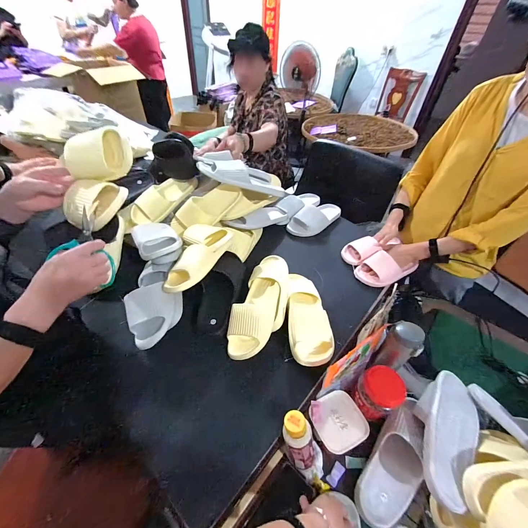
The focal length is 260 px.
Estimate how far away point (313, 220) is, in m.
0.984
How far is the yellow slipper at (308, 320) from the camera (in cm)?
68.3
